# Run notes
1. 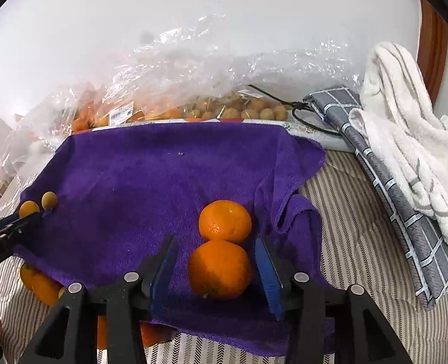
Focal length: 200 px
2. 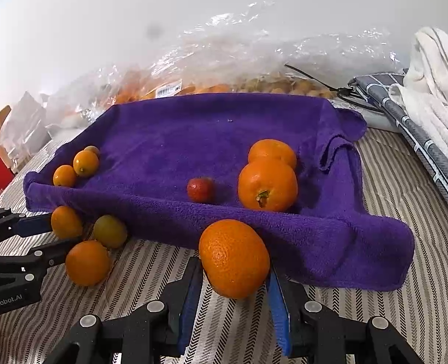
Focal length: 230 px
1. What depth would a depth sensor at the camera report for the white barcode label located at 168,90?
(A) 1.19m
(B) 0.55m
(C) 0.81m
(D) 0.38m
D
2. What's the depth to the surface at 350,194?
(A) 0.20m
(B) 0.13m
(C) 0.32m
B
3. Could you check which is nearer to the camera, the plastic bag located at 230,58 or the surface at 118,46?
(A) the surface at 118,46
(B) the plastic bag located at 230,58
B
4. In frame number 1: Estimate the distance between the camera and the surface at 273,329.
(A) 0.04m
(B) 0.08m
B
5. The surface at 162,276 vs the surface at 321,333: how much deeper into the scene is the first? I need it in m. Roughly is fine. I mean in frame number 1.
0.03m
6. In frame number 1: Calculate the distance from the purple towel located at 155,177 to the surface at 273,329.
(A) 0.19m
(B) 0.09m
A
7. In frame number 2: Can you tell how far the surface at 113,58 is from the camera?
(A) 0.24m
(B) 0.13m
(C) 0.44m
C
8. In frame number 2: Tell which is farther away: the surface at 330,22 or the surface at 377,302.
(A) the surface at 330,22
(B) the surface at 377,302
A
